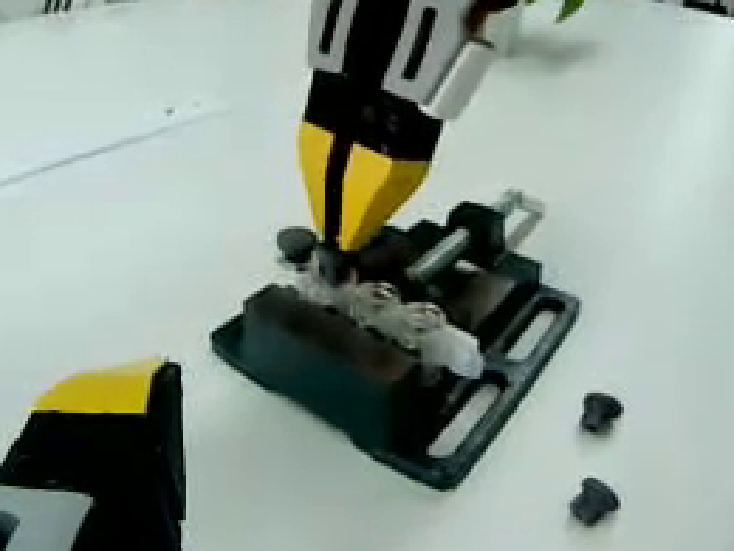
1. Do you think point (647, 117) or point (642, 12) is closer to the camera?
It's point (647, 117).
2. Do you think point (568, 490) or point (297, 111) is closer to the camera?
It's point (568, 490).
3. Do you think point (608, 77) or point (532, 168) is closer to the camera?
It's point (532, 168).
4. what is distance between point (647, 117) and point (568, 490)
Straight line: 21.0 inches.
5. Determine the distance from point (317, 377) to point (532, 168).
Roughly 12.7 inches.
6. I need the actual distance from point (608, 77) to point (297, 111), not the on-screen one.
approx 18.1 inches
7. Guess how far point (317, 377) is from the lens.
Depth: 9.6 inches.
